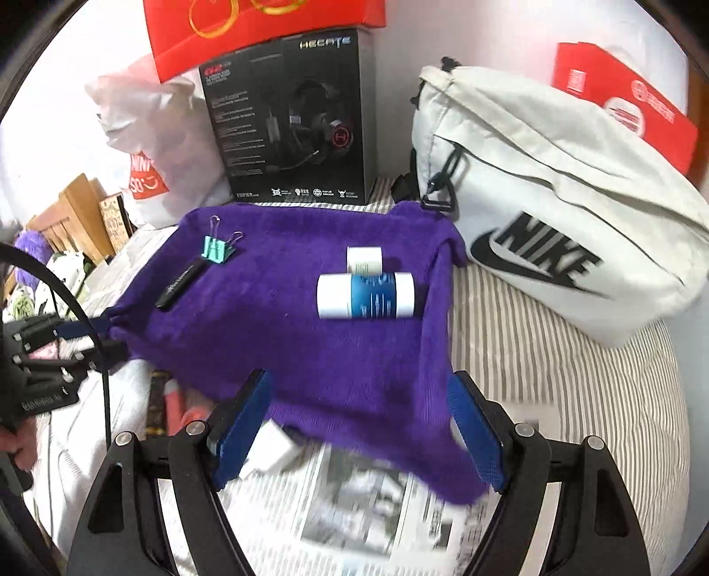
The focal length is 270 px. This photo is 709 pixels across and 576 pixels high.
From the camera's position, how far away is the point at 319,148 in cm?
29.5

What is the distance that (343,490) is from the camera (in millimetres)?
150

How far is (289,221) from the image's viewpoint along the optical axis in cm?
29.4

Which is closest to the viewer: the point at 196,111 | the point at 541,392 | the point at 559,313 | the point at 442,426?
the point at 442,426

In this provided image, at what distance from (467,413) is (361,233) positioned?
0.739 feet

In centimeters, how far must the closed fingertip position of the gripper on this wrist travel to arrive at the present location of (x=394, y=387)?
7.2

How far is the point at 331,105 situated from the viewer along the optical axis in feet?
0.811

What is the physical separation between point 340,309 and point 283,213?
0.497 feet

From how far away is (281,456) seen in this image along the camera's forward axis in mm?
145

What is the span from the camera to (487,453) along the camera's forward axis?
6.5 cm

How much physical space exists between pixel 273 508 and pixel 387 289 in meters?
0.184

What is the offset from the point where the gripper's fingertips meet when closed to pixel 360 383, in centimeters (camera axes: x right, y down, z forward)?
(-0.1, 2.5, 6.6)

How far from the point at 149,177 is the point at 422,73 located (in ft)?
1.175

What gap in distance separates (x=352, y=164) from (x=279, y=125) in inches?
4.18

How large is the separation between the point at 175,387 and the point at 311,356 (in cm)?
12.7

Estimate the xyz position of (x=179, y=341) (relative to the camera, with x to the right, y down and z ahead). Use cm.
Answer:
(-17.7, 4.1, 22.3)

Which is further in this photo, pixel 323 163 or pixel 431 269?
pixel 323 163

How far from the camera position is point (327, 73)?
0.708 feet

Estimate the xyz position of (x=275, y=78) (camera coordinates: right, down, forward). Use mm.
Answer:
(-96, -252, 223)

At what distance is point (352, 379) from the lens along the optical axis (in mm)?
198

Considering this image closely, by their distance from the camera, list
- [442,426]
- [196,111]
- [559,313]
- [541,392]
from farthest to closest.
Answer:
[196,111], [559,313], [541,392], [442,426]

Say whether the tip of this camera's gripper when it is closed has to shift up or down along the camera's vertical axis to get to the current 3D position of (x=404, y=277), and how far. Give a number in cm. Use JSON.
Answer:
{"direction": "up", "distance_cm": 5.4}

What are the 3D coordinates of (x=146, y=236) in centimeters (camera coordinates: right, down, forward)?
(-37.8, -11.2, 36.2)

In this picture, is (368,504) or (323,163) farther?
(323,163)

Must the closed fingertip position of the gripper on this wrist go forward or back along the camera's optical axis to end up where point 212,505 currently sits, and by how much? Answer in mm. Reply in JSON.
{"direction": "back", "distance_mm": 87}

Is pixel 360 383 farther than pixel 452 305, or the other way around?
pixel 452 305

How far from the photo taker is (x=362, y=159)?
298 mm
